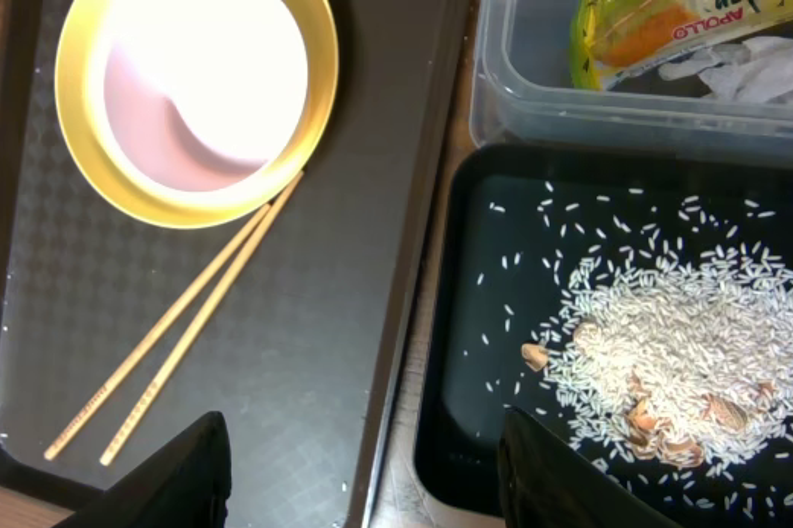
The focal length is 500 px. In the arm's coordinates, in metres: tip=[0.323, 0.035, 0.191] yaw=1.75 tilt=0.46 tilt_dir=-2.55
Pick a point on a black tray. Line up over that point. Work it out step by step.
Black tray: pixel (289, 365)
Going straight down, the gripper lands at: (421, 328)
Error right in the image ~ -0.082 m
Error up in the image ~ -0.027 m
Image right, in the arm's axes = (cos(yaw), sin(yaw)) = (cos(1.75), sin(1.75)) = (-0.178, 0.984)
Image up, in the arm's axes = (-sin(yaw), cos(yaw)) = (-0.984, -0.178)
Move = error right * image right + error up * image up = -0.082 * (-0.178, 0.984) + (-0.027) * (-0.984, -0.178) = (0.041, -0.076) m
Goal = tip + move = (0.323, 0.035) + (0.041, -0.076) = (0.364, -0.041) m
Distance to move = sqrt(0.041**2 + (-0.076)**2) = 0.086 m
Lined up before moving (within 0.02 m)? 0.086 >= 0.02, so no
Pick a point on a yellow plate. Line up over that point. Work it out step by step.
Yellow plate: pixel (157, 210)
Going straight down, the gripper lands at: (421, 328)
Error right in the image ~ -0.162 m
Error up in the image ~ 0.069 m
Image right, in the arm's axes = (cos(yaw), sin(yaw)) = (cos(1.75), sin(1.75)) = (-0.178, 0.984)
Image up, in the arm's axes = (-sin(yaw), cos(yaw)) = (-0.984, -0.178)
Move = error right * image right + error up * image up = -0.162 * (-0.178, 0.984) + 0.069 * (-0.984, -0.178) = (-0.039, -0.172) m
Goal = tip + move = (0.323, 0.035) + (-0.039, -0.172) = (0.284, -0.137) m
Distance to move = sqrt((-0.039)**2 + (-0.172)**2) = 0.176 m
Lined up before moving (within 0.02 m)? 0.176 >= 0.02, so no
